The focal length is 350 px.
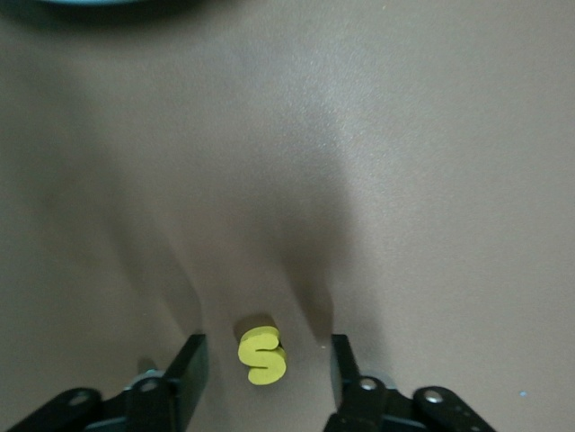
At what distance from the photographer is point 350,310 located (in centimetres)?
16.2

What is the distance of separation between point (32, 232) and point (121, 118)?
0.067 meters

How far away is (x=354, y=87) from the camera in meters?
0.148

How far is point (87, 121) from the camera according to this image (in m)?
0.150

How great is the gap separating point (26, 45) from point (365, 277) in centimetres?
17.6

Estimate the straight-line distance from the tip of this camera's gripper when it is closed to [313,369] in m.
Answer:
0.023

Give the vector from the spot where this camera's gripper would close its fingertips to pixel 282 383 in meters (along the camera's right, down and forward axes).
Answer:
(0.007, 0.017, 0.004)

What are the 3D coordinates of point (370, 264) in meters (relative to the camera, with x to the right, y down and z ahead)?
(0.037, 0.020, 0.159)

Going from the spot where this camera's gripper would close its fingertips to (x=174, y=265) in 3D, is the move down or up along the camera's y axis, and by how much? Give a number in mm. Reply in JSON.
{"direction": "up", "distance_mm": 42}

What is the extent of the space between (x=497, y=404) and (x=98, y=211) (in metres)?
0.210

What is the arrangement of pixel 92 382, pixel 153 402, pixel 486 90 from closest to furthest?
pixel 153 402 < pixel 486 90 < pixel 92 382

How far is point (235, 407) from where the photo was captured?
170mm

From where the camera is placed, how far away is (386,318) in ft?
0.534

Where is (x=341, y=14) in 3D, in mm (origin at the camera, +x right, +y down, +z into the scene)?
(21, -85, 144)

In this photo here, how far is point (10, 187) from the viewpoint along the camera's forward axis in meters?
0.154

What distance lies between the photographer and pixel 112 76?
0.147 meters

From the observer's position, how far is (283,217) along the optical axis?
6.15 inches

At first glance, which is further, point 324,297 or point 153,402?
point 324,297

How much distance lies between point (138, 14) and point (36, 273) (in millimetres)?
124

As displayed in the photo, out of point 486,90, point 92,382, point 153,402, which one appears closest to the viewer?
point 153,402

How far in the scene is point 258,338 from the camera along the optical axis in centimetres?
16.0

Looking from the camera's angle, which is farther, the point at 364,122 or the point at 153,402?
the point at 364,122

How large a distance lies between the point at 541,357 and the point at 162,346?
0.594ft

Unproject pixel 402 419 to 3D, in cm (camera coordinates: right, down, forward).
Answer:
(3.4, 6.0, 10.3)

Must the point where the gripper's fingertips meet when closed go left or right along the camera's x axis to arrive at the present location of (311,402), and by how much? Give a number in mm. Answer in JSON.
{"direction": "right", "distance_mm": 21}
